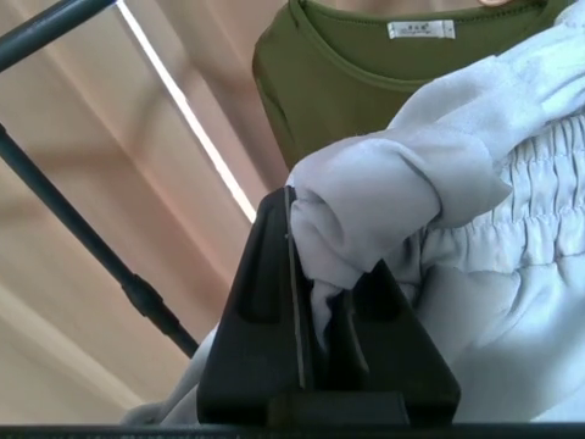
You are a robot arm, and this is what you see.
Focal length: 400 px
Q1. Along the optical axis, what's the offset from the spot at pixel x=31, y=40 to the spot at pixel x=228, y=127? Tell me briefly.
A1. By about 18.2 centimeters.

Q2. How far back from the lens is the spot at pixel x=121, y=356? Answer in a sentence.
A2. The camera is 76.0 centimeters from the spot at pixel x=121, y=356.

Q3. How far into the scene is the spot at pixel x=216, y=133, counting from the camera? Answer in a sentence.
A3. I'd estimate 54.2 centimeters.

